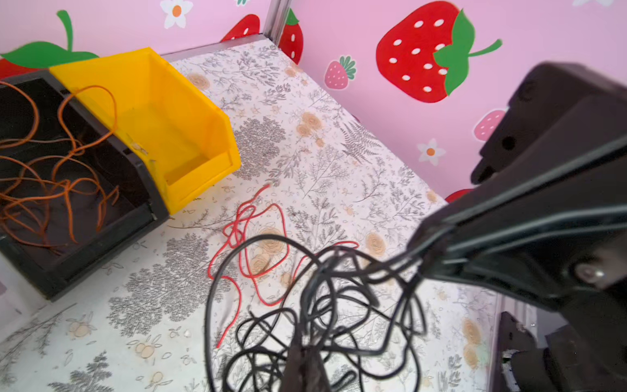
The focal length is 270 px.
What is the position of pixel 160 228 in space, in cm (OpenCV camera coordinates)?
(-18.4, 3.7, 32.1)

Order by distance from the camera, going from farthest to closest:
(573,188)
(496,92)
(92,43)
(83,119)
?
(496,92) → (92,43) → (83,119) → (573,188)

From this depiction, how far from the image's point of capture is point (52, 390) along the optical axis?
0.215 m

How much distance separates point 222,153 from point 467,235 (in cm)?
35.4

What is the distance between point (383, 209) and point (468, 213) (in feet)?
1.461

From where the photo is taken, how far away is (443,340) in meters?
0.418

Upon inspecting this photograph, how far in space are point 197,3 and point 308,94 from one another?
0.843ft

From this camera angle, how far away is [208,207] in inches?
14.26

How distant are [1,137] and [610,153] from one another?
443mm

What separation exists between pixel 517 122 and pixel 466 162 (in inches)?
21.87

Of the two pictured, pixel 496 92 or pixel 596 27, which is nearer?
pixel 596 27

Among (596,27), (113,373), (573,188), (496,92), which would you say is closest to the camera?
(573,188)

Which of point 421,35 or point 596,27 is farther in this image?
point 421,35

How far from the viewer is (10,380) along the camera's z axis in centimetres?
20.8

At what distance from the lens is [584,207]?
0.075 meters

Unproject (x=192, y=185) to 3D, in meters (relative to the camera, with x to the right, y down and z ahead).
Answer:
(-0.148, -0.012, 0.326)

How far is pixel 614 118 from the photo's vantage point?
0.287 ft

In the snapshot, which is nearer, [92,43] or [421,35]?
[92,43]

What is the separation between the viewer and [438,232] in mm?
79

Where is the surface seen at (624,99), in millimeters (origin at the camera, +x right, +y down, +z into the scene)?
(99, -29, 91)

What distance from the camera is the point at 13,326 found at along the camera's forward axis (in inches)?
8.01

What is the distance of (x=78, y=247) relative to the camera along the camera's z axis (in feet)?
0.781

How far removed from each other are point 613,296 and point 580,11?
0.531 metres
